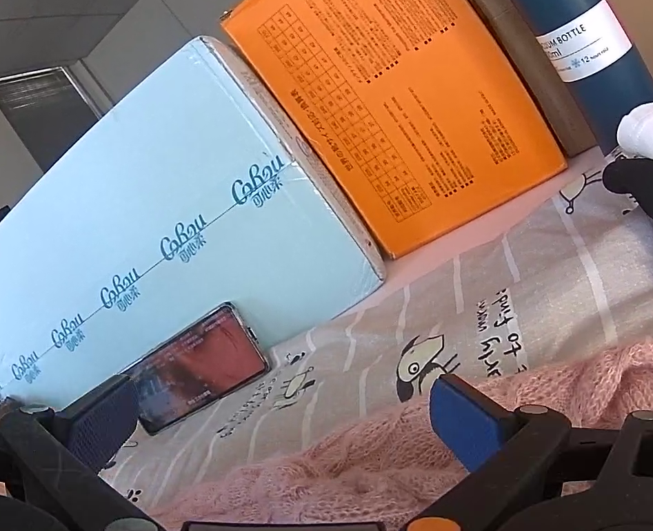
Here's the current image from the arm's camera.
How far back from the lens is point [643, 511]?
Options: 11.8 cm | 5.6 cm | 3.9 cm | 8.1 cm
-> 5.6 cm
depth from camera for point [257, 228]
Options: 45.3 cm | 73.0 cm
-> 45.3 cm
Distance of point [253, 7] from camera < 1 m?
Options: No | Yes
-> Yes
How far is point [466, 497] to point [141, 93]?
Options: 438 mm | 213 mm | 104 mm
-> 438 mm
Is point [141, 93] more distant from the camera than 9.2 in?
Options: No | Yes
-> Yes
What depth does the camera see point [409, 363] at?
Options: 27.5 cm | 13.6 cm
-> 27.5 cm
